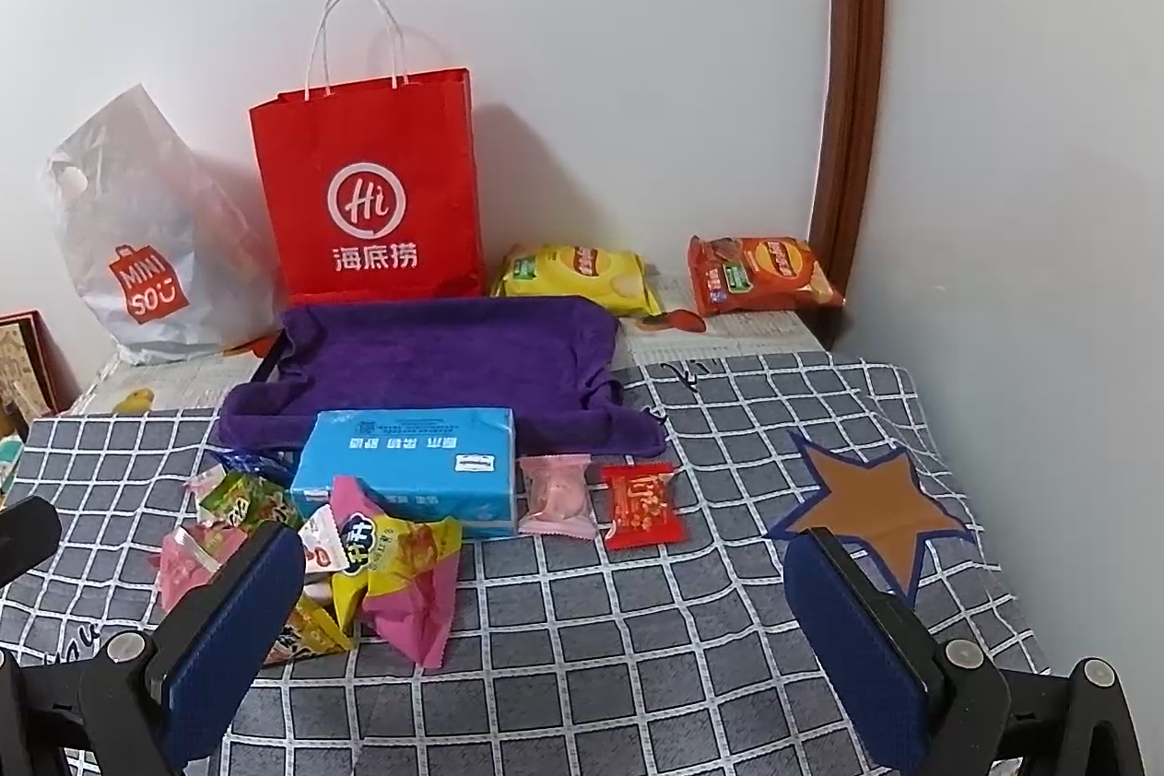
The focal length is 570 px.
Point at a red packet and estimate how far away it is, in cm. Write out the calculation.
Location: (642, 505)
Endpoints: (608, 508), (675, 504)
Size in the image = sqrt((675 - 608)**2 + (508 - 504)**2) = 67 px
Actual size ~ 4.9 cm
Distance from the camera = focal length * actual size / size in the image = 570 * 4.9 / 67 = 41.7 cm
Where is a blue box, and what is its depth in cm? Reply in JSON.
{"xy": [407, 463], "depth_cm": 37.5}
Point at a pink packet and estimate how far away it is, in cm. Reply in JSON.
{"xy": [552, 493], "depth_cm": 39.9}
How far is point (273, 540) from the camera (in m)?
0.09
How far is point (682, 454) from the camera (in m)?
0.45
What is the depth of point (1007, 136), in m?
0.37
